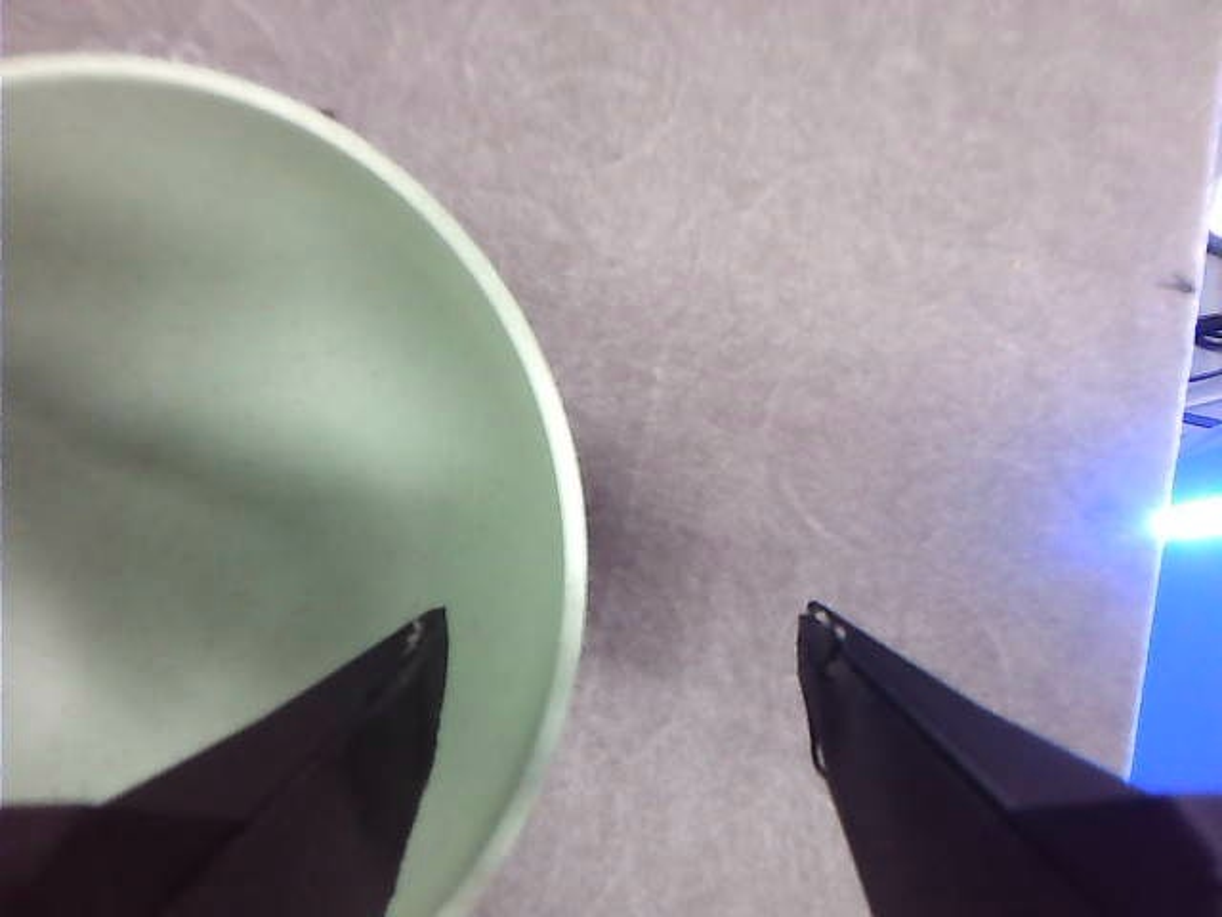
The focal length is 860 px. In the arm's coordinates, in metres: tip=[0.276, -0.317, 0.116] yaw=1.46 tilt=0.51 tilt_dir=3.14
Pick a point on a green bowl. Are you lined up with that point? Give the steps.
Green bowl: pixel (231, 423)
Where the gripper would land: (650, 613)
Error right in the picture ≈ -0.096 m
Error up in the picture ≈ 0.047 m
Picture right, in the arm's axes = (cos(yaw), sin(yaw)) = (cos(1.46), sin(1.46)) = (0.111, 0.994)
Picture up, in the arm's axes = (-sin(yaw), cos(yaw)) = (-0.994, 0.111)
Move = error right · picture right + error up · picture up = -0.096 · (0.111, 0.994) + 0.047 · (-0.994, 0.111) = (-0.057, -0.090) m
Goal = tip + move = (0.276, -0.317) + (-0.057, -0.090) = (0.219, -0.407) m
Length of the move = √((-0.057)² + (-0.090)²) = 0.107 m
Lined up (within 0.02 m)? 0.107 ≥ 0.02, so no
